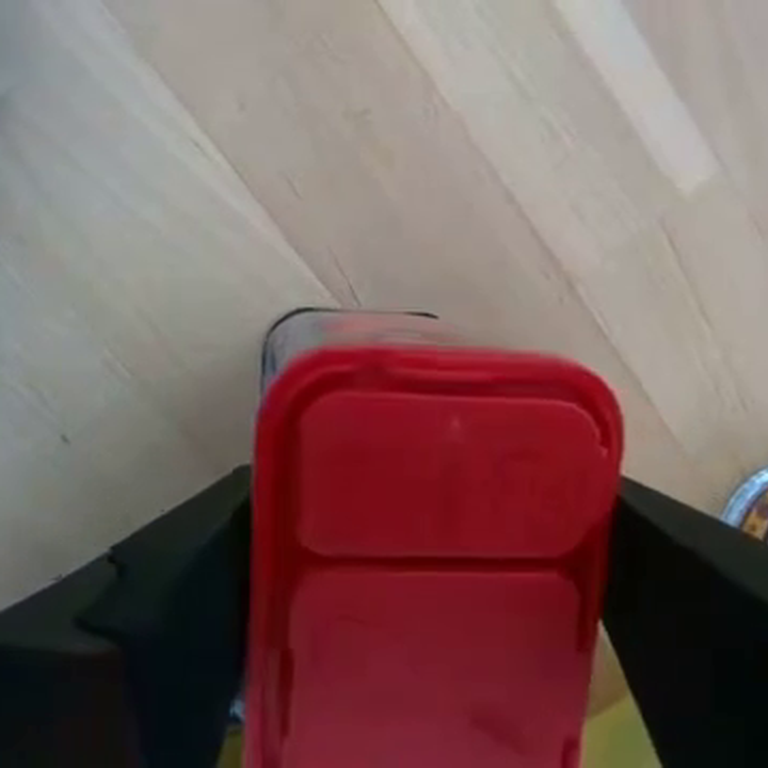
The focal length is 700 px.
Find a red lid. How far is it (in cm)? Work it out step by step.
Location: (432, 481)
Edges: (252, 536), (606, 549)
Span in the image = sqrt((606 - 252)^2 + (549 - 536)^2) = 354 px
Real span ≈ 4.5 cm
Distance = focal length * real span / span in the image = 700 * 4.5 / 354 = 8.9 cm
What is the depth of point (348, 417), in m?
0.082
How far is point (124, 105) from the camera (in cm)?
14.9
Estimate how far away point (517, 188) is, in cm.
16.3
